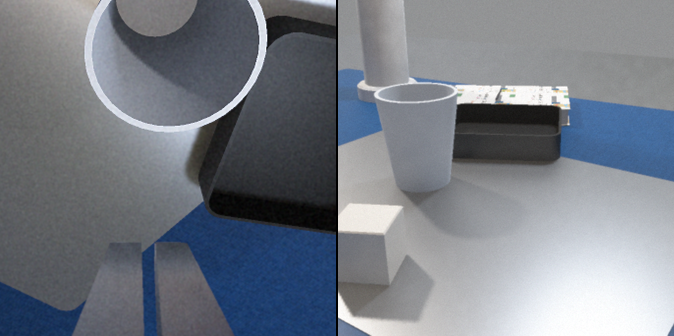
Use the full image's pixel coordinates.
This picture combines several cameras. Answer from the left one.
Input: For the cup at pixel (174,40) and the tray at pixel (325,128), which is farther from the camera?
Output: It would be the tray.
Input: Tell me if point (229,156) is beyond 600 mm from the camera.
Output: no
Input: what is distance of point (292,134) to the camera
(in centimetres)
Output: It's roughly 31.5 cm from the lens.
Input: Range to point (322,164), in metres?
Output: The camera is 0.333 m from point (322,164).
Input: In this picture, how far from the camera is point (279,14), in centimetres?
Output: The depth is 26.9 cm.
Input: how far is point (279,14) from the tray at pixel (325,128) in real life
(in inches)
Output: Somewhere around 3.4 in.
